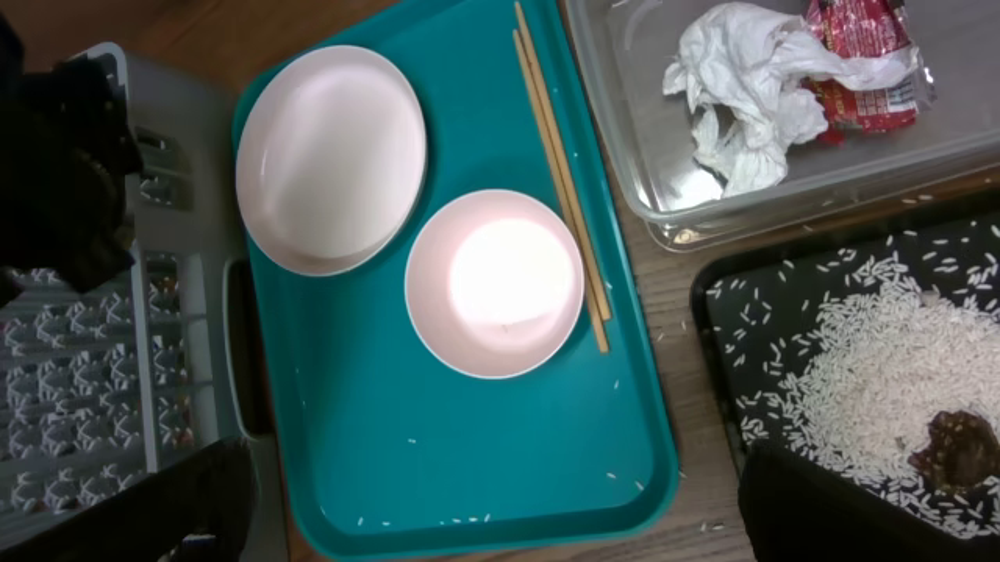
Find: distance between gripper tips and the white bowl located at (332, 158).
A: 0.381 meters
B: 0.788 meters
C: 0.184 meters
Answer:
A
If the gripper moves 0.1 meters in the direction it points, is it still short of the teal tray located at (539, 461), or not?
A: Yes
B: No
Answer:
A
what's the side-to-side gap from the fingers to the teal tray
A: right by 0.029 meters
B: left by 0.029 meters
Answer:
A
